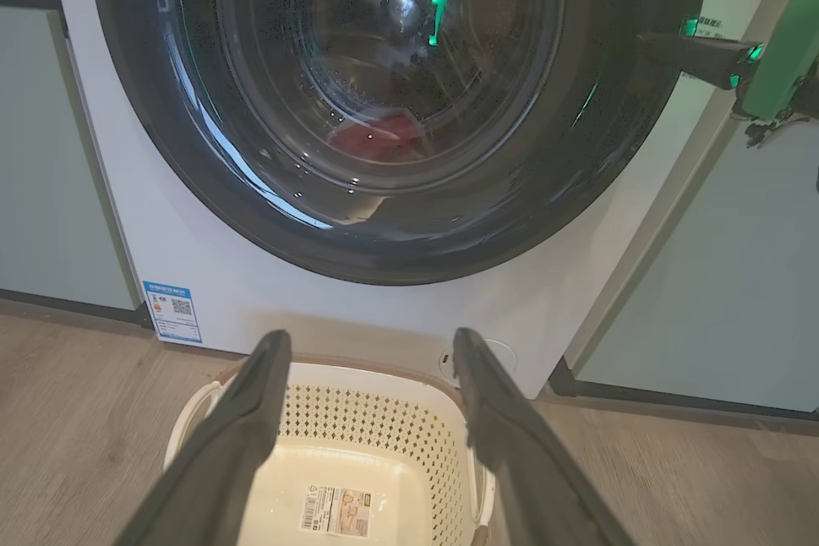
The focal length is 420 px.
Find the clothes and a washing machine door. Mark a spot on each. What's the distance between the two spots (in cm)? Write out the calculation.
Clothes: pixel (380, 135), depth ≈ 43.6 cm
Washing machine door: pixel (396, 250), depth ≈ 46.3 cm
Gap in the image plane ≈ 11.9 cm
Depth gap = 46.3 - 43.6 = 2.7 cm
Straight-line distance = √(gap in the image plane² + depth gap²) = √(11.9² + 2.7²) = 12.2 cm
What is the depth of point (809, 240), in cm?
45.1
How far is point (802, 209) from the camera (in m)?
0.43
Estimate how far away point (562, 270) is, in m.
0.50
